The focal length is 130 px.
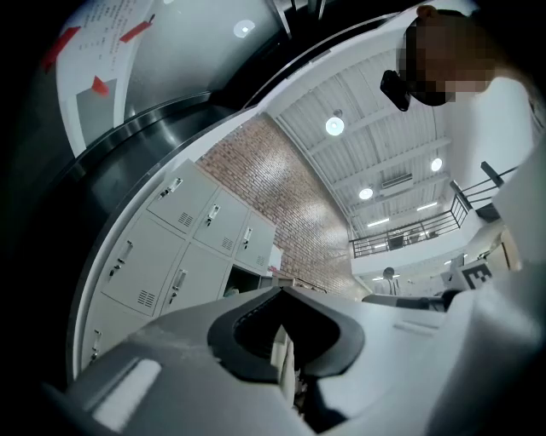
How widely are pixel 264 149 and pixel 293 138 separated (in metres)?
1.901

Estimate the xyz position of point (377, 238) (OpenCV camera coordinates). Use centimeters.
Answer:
(389.3, 70.8, 412.1)

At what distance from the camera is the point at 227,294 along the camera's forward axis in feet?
2.466

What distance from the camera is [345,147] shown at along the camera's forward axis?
3.512 m

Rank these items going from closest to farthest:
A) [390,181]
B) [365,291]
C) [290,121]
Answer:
[290,121] < [390,181] < [365,291]

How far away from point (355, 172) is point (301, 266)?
13.386ft

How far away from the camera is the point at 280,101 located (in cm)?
272.3

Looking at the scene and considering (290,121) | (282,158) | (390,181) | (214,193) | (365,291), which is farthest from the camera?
(365,291)

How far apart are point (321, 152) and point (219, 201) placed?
4.116 meters

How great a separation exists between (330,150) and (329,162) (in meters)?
0.426

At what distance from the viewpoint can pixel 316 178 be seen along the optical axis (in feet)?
12.756

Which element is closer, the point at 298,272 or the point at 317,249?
the point at 298,272

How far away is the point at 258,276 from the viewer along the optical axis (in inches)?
34.55

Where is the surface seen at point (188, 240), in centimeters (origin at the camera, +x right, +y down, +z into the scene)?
(-46.5, 11.4, 61.0)

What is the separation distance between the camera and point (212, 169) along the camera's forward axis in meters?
1.326

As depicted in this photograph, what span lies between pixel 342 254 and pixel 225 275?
3.638m

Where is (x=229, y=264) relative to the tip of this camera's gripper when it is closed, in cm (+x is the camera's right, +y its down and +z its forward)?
(-28.5, 22.4, 63.4)

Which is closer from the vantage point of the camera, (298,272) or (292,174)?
(298,272)

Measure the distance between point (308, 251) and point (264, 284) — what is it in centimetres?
148.2

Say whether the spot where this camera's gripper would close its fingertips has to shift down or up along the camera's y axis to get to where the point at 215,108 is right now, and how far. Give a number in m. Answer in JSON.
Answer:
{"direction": "up", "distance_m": 0.944}

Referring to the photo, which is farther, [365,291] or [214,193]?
[365,291]

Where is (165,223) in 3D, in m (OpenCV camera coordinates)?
(-0.561, 0.021, 0.548)

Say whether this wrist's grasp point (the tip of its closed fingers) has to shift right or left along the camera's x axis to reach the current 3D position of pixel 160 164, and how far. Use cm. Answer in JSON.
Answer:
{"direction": "left", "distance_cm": 54.7}

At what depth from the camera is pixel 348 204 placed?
503.4 cm

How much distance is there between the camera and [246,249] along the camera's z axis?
0.869m

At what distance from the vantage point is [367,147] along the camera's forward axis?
330.6 cm

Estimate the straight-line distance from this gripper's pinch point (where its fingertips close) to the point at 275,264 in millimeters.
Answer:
1507
